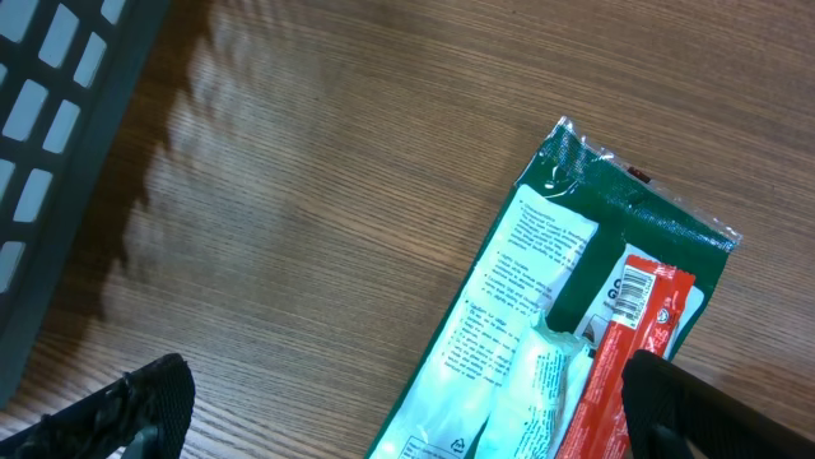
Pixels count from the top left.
Would you say the green packet @ (587,214) is left or right of the gripper? Format: JSON

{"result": "right"}

Along the gripper's pointing direction, would the green packet @ (587,214) lie beyond a 10cm advance? Format: JSON

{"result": true}

